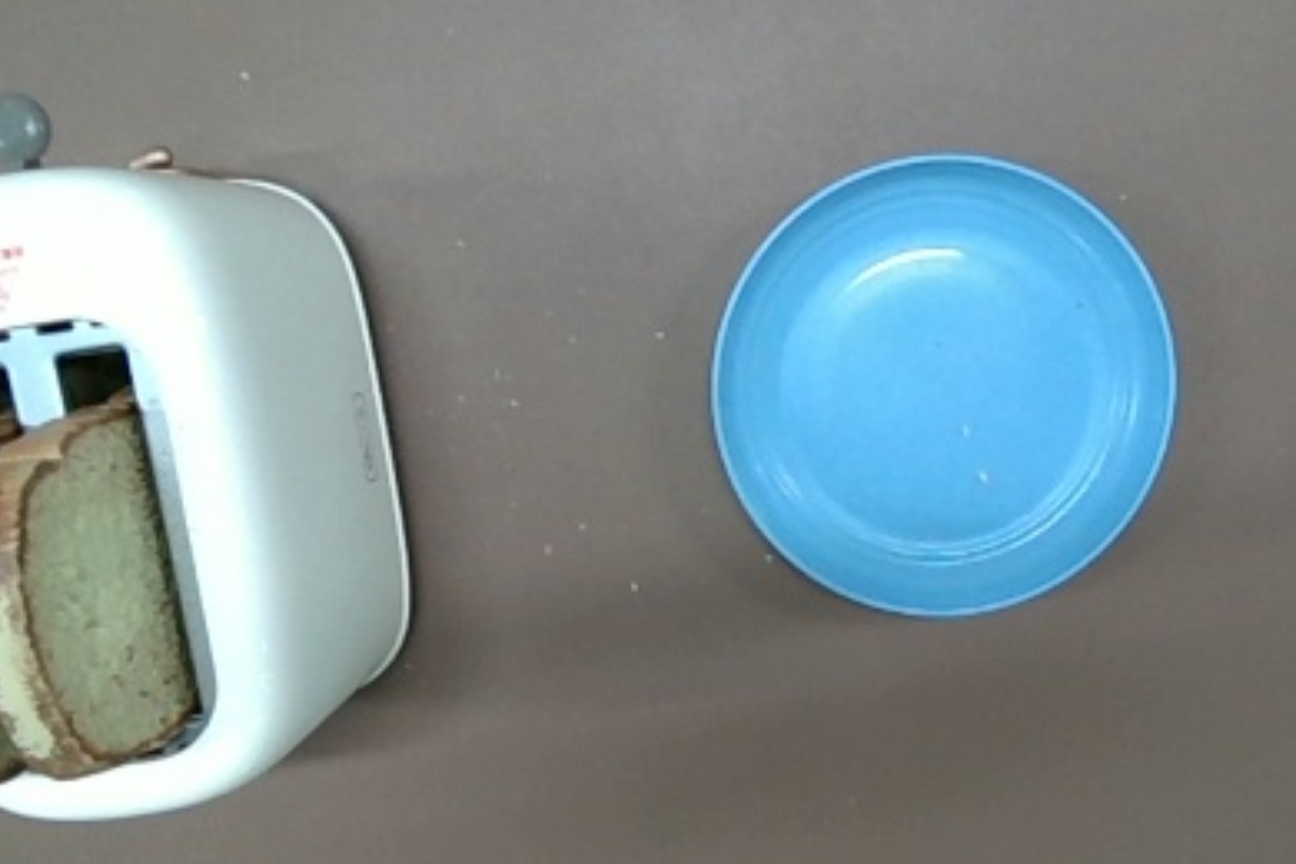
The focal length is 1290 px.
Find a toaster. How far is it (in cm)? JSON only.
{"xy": [38, 290], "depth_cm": 42.1}
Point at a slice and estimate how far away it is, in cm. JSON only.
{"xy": [68, 573], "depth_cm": 39.0}
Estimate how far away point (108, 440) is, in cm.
41.8
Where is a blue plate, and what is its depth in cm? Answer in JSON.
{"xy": [945, 370], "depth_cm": 57.0}
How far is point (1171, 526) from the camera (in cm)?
58.4
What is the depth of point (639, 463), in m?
0.586
